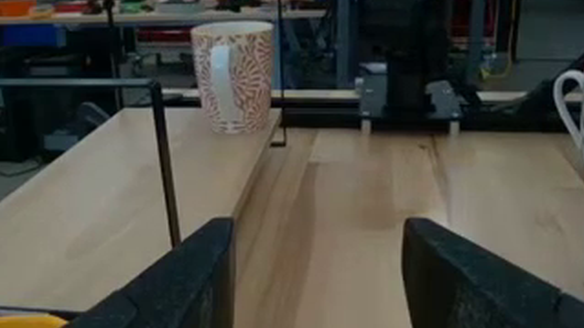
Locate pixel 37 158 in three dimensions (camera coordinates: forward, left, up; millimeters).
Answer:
(3344, 1457, 32)

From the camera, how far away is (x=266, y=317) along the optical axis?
0.407m

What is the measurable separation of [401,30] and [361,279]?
35.3 cm

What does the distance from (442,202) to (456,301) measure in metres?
0.495

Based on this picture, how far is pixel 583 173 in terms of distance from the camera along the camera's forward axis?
0.624m

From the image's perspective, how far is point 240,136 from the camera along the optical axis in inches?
24.18

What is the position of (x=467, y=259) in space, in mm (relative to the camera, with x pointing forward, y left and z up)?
(88, -26, -14)

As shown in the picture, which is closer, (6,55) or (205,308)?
(205,308)

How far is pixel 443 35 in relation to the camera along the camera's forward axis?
74.4 cm

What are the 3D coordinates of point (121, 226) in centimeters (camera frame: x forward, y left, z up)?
(43.7, 12.6, -4.6)

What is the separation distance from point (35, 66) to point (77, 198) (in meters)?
3.083

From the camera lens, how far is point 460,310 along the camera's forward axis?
0.083 meters

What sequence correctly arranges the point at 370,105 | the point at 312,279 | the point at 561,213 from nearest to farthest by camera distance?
the point at 312,279
the point at 561,213
the point at 370,105

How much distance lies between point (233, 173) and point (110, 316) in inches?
17.97

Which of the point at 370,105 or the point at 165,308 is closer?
the point at 165,308

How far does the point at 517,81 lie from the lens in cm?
355.5

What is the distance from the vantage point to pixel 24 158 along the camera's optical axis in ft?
10.915

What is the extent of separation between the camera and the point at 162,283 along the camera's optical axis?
0.255ft

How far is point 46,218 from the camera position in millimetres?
451

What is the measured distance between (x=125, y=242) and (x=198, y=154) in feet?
0.551

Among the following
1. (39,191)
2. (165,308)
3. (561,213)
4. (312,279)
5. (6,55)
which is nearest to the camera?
(165,308)

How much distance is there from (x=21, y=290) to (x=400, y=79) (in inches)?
20.68

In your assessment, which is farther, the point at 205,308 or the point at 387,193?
the point at 387,193
